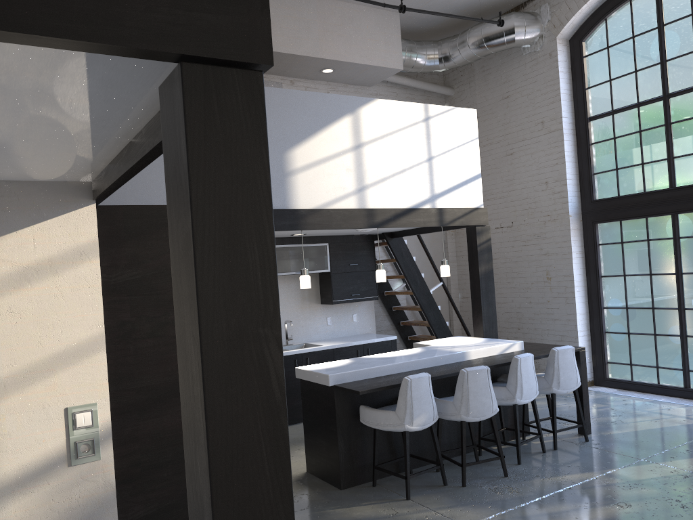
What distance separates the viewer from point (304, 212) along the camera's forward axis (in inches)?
216

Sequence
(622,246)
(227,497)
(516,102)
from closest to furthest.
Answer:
(227,497)
(622,246)
(516,102)

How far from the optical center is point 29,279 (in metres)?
2.56

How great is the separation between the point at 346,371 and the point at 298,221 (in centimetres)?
143

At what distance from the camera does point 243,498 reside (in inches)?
43.1

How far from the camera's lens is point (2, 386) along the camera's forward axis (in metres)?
2.50

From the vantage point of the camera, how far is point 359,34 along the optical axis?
26.9 feet

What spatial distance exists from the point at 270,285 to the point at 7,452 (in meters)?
2.00

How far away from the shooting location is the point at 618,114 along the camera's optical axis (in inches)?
304

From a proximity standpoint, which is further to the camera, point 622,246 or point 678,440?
point 622,246

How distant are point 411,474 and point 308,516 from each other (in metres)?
0.86

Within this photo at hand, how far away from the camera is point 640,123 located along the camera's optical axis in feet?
24.5

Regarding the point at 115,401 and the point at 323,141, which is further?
the point at 323,141

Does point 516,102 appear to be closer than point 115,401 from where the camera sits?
No

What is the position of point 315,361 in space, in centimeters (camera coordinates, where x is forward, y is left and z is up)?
(739, 38, -113)

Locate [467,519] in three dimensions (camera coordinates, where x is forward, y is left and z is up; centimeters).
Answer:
(421, -85, -176)

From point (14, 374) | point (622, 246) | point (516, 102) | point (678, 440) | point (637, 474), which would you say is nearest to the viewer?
point (14, 374)

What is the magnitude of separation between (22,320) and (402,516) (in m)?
2.97

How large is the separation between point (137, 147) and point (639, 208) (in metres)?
7.05

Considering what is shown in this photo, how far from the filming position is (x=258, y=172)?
3.73ft

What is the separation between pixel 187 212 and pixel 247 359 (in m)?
0.29

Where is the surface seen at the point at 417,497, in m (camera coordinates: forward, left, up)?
(4.68, -0.55, -1.78)

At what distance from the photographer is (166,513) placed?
290 cm
